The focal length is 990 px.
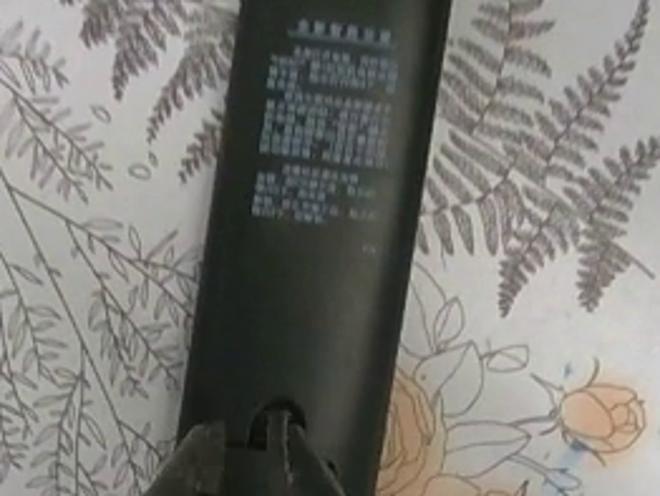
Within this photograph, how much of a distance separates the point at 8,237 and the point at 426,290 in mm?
100

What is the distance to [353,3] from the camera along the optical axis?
8.61 inches

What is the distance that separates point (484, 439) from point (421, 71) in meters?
0.084

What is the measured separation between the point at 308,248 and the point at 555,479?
0.079 m

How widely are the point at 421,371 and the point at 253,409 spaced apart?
0.042m

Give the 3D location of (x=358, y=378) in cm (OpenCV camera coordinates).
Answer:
(0.6, 2.9, 21.5)

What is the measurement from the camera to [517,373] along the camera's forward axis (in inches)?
9.06

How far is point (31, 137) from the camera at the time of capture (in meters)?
0.235

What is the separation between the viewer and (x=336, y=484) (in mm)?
115

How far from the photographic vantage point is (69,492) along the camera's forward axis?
23.1 cm

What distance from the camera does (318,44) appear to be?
0.218 meters

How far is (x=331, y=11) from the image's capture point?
0.717ft

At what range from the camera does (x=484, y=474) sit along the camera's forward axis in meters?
0.229

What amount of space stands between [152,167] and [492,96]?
81 mm

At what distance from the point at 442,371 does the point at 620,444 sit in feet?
0.144

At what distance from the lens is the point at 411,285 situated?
23.2 centimetres

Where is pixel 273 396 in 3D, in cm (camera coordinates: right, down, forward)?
(-1.2, 3.2, 21.3)

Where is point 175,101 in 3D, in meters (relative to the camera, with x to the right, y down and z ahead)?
(-0.037, -0.034, 0.235)
